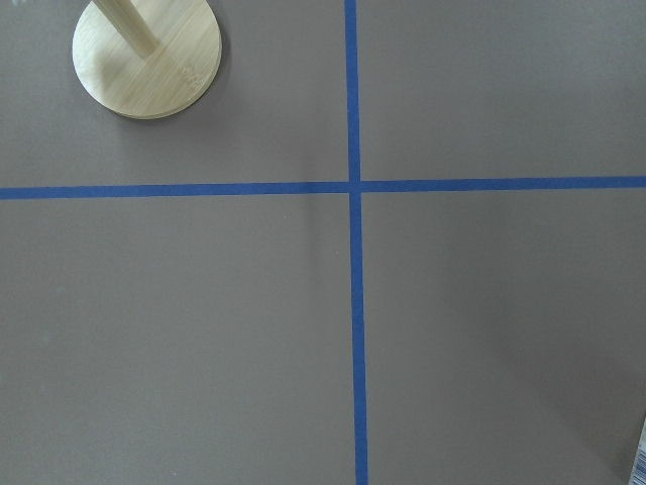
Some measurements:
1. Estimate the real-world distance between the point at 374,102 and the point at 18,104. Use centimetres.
31 cm
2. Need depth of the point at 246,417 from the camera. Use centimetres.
39 cm
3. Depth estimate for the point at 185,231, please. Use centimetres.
40 cm
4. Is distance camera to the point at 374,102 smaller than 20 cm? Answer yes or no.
no
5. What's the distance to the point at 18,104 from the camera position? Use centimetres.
41 cm
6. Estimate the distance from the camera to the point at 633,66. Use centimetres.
41 cm
